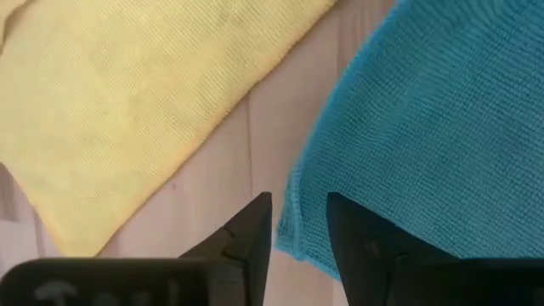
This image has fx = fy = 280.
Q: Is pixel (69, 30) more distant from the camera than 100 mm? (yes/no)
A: yes
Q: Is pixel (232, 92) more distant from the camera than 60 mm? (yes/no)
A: yes
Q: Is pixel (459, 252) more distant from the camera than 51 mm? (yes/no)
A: yes
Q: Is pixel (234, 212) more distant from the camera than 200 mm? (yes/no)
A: no
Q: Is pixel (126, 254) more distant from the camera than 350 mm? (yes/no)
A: no
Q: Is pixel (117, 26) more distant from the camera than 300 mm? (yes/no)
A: no
